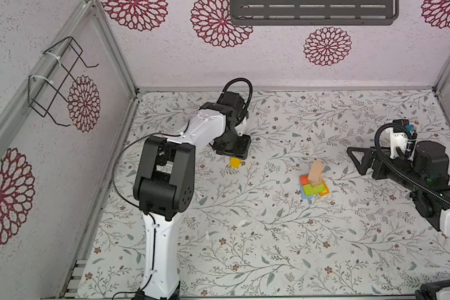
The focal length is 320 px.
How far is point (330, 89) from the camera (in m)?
1.271
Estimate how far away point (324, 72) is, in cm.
125.0
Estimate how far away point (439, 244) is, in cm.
87.0
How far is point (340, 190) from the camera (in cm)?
97.2
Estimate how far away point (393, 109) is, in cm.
118.6
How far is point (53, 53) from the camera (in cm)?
79.6
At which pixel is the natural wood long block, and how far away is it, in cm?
(315, 175), 89.0 cm
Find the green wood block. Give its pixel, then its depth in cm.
(309, 190), 94.7 cm
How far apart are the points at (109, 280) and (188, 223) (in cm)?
22.9
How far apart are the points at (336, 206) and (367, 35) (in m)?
0.587
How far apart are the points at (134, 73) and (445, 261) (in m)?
1.178
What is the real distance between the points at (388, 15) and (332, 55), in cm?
27.3
